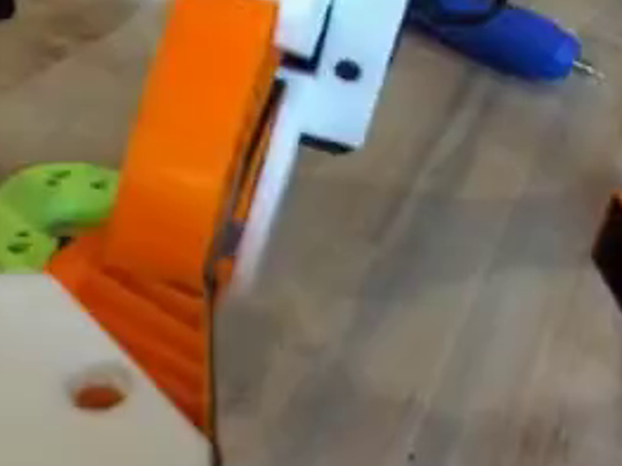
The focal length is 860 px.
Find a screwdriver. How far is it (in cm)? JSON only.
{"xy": [521, 43], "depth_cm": 63.9}
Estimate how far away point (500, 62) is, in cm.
65.5
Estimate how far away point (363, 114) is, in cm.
24.4
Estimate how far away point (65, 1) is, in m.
0.61
